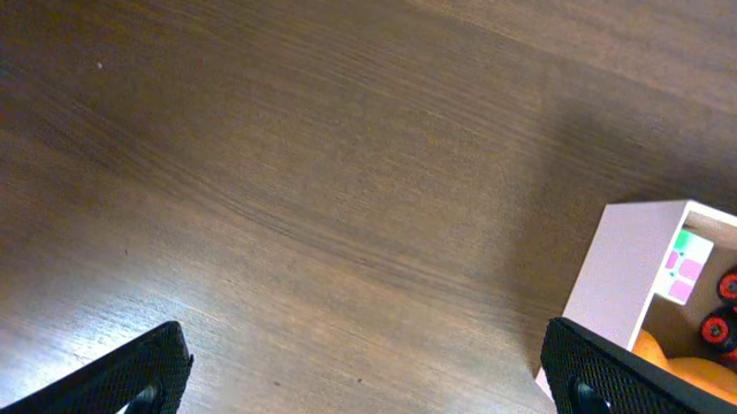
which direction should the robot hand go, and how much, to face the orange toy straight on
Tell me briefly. Correction is 278 mm to the right and 188 mm down.
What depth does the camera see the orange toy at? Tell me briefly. Its depth is about 309 mm.
